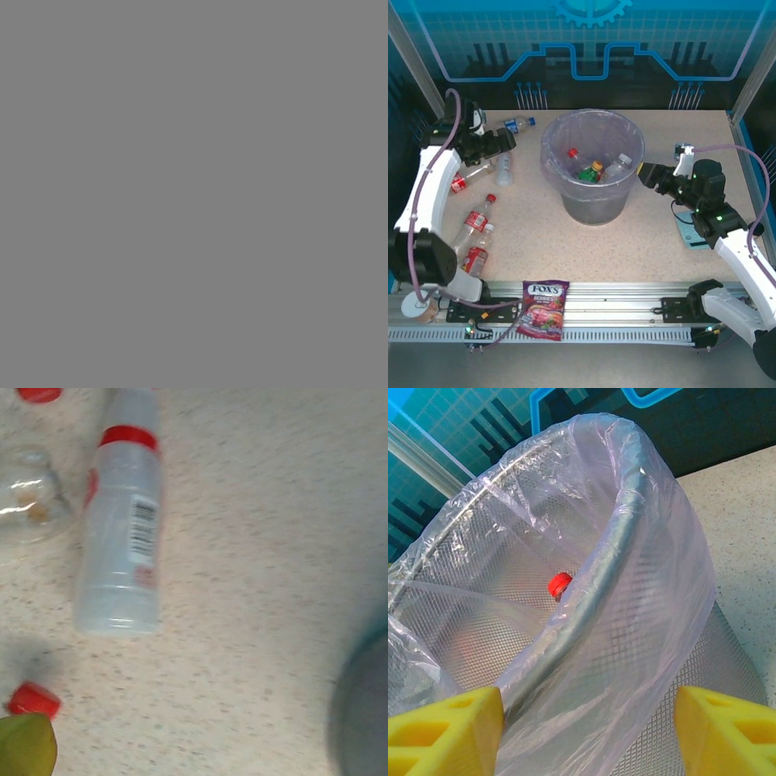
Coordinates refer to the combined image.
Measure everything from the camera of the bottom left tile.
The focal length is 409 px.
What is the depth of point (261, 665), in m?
0.346
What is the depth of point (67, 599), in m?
0.301
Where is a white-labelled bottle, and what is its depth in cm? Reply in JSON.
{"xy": [121, 521], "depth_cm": 26.3}
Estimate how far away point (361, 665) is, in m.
0.361
